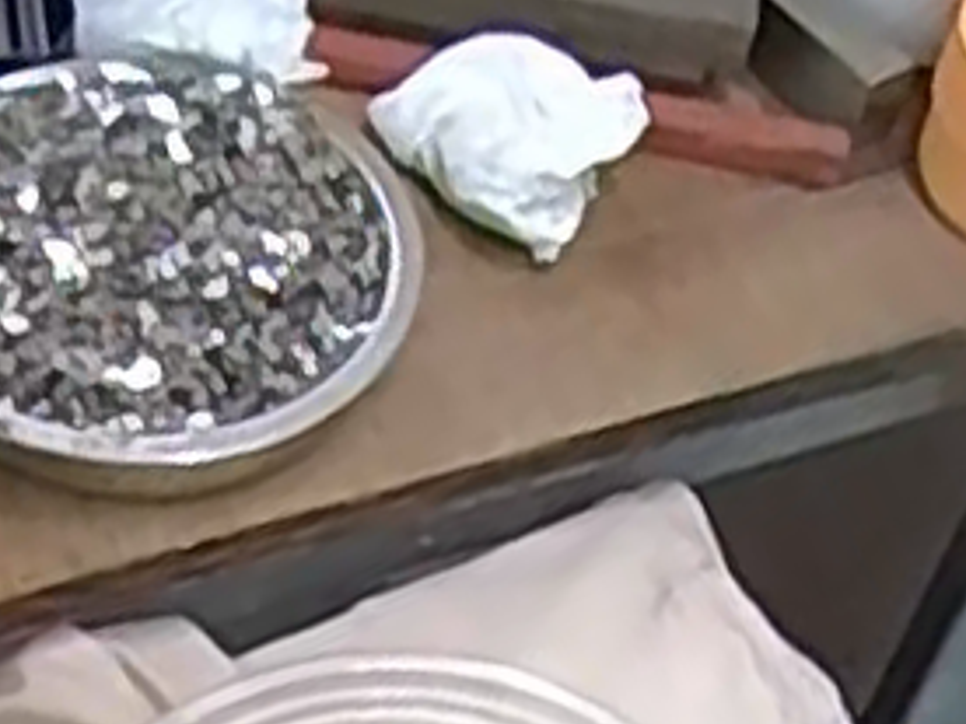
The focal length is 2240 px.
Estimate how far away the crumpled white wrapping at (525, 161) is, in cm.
54.6
